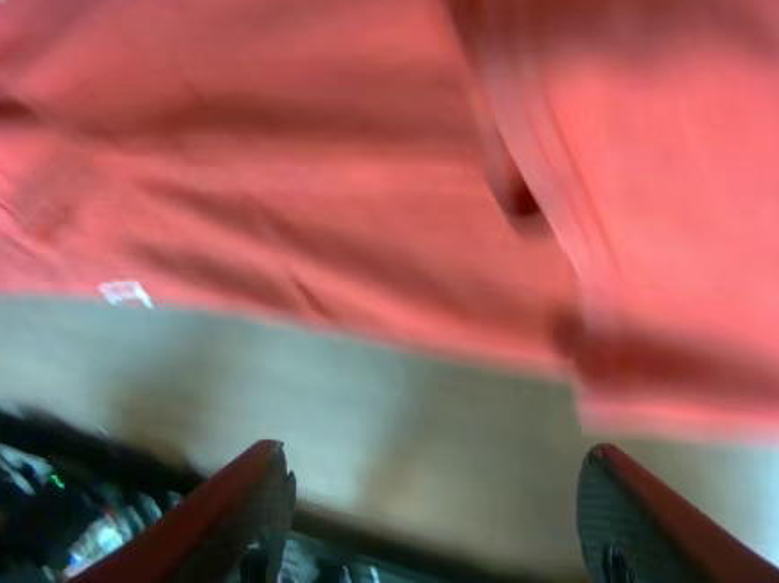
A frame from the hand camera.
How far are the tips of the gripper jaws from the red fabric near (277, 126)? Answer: Right now, the red fabric near (277, 126) is 18.0 cm from the gripper tips.
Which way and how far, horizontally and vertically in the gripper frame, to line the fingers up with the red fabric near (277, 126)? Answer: In the gripper frame, pointing the fingers straight at the red fabric near (277, 126) calls for a shift of 6.5 cm left and 2.1 cm up.
